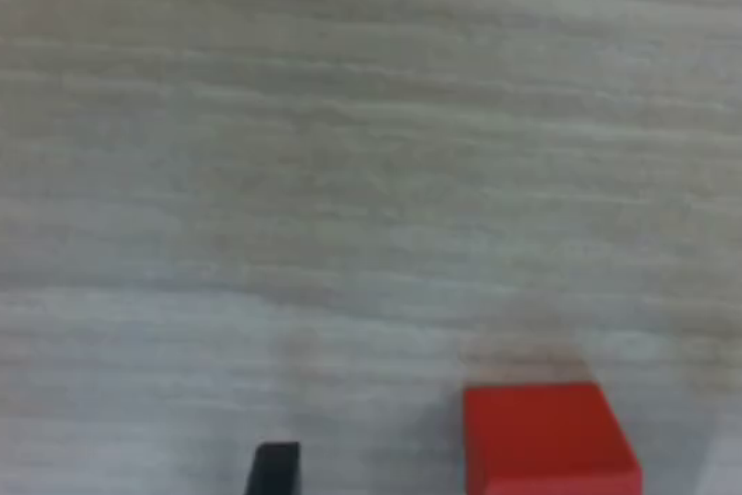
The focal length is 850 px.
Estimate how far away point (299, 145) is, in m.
0.144
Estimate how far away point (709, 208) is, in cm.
15.0
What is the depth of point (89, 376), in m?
0.159
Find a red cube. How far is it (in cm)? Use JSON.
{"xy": [543, 443], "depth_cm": 14.6}
